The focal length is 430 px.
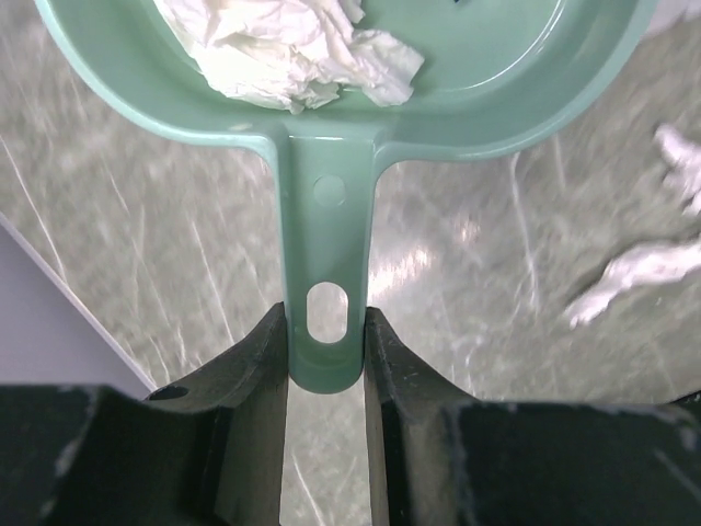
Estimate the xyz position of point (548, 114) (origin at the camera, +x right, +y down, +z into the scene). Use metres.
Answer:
(0.051, -0.039, 0.109)

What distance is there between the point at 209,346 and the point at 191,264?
0.237ft

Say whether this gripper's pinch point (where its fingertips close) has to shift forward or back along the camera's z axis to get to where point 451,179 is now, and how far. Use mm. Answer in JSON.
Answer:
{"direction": "forward", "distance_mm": 137}

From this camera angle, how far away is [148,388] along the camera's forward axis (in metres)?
0.380

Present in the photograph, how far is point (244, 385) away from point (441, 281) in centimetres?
24.6

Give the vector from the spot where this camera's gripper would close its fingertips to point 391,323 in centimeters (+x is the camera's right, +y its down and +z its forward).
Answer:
(3.8, 2.6, 17.7)

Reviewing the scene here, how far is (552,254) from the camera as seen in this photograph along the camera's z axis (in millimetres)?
294

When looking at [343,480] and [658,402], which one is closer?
[658,402]

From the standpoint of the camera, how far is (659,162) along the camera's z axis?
0.266 metres

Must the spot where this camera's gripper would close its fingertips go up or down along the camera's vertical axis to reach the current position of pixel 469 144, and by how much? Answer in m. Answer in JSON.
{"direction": "up", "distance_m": 0.048}

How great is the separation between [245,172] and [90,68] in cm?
20.2

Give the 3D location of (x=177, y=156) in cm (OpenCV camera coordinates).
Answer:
(-12.2, -7.8, 30.5)

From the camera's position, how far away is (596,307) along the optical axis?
0.280 m

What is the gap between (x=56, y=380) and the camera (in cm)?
34.5

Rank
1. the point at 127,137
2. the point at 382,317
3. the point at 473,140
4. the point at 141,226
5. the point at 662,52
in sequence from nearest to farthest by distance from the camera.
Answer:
1. the point at 473,140
2. the point at 382,317
3. the point at 662,52
4. the point at 127,137
5. the point at 141,226

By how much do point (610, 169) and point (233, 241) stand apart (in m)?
0.262

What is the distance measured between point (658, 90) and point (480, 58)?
20.6 cm

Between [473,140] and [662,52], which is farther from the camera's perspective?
[662,52]

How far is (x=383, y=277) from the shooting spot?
0.315 metres

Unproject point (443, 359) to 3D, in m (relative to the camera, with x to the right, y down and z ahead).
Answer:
(0.073, 0.073, 0.332)

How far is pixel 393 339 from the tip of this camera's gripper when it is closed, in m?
0.042

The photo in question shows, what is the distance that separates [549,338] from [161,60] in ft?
0.984

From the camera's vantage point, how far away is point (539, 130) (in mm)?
109

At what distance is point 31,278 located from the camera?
0.360 meters

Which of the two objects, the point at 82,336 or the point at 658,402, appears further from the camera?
the point at 82,336

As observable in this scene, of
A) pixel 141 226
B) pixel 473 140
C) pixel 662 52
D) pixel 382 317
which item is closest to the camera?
pixel 473 140

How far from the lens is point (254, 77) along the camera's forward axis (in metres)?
0.122
